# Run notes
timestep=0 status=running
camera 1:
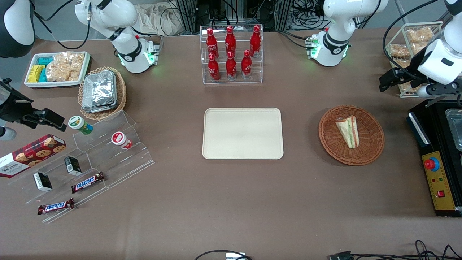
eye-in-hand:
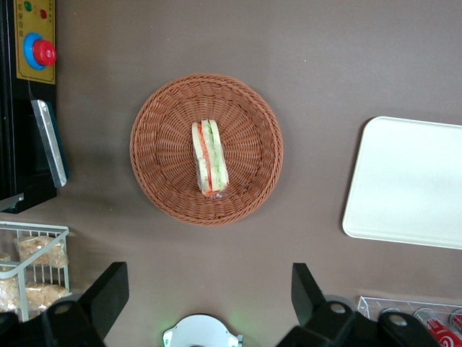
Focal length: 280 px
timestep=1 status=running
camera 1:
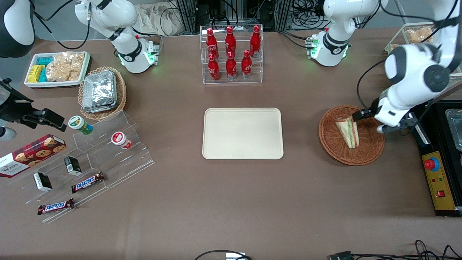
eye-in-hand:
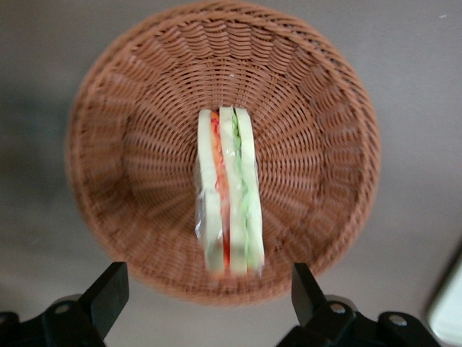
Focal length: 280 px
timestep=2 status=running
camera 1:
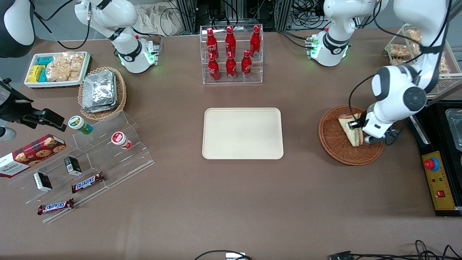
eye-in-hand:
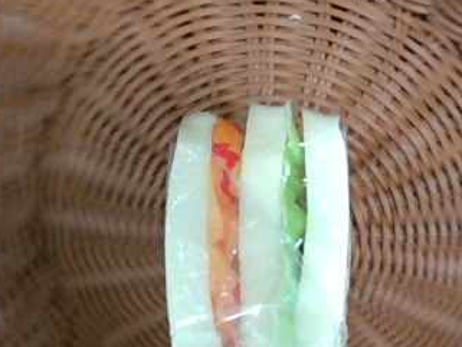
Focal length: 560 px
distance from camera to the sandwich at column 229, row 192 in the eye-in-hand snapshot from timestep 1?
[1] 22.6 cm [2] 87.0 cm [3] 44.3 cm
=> [1] 22.6 cm
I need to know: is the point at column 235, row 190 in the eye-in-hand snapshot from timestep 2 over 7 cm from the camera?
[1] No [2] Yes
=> [2] Yes
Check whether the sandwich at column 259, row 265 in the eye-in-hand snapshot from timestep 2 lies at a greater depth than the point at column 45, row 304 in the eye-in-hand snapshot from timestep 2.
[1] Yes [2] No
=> [2] No
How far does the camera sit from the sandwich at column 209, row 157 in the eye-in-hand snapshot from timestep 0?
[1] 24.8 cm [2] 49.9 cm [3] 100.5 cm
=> [2] 49.9 cm
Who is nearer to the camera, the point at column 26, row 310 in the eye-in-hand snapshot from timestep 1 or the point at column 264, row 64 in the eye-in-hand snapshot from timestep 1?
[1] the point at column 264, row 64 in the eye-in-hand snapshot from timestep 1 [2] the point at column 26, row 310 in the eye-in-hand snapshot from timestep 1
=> [1] the point at column 264, row 64 in the eye-in-hand snapshot from timestep 1
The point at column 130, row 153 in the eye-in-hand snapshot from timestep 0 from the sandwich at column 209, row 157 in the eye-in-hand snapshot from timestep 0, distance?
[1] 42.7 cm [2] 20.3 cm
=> [2] 20.3 cm
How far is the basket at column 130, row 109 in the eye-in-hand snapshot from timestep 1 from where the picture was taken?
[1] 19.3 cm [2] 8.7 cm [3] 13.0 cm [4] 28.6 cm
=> [4] 28.6 cm
